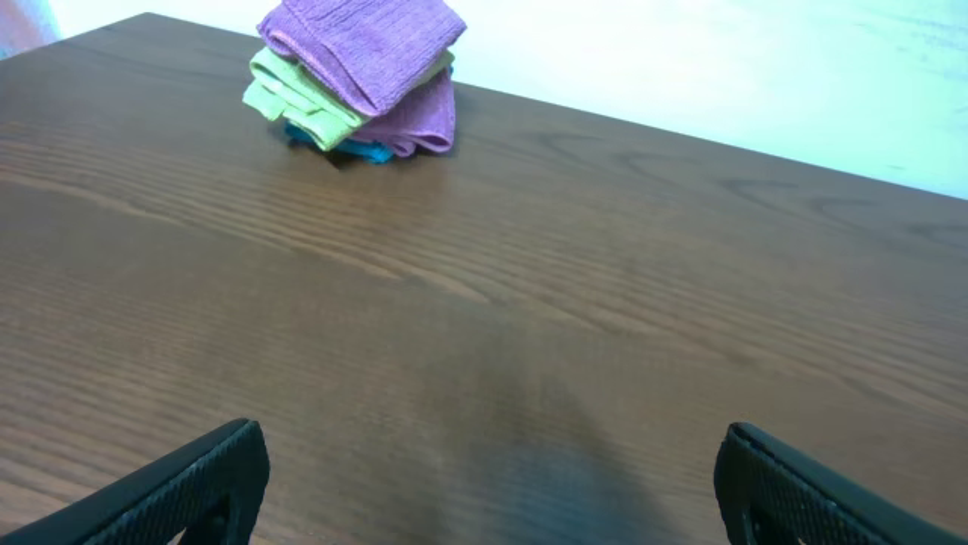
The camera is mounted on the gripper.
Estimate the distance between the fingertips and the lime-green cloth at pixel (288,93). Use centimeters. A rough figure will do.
36 cm.
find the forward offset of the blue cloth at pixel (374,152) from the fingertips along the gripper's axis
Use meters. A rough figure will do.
0.36 m.
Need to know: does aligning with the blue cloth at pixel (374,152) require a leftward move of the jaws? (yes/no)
Yes.
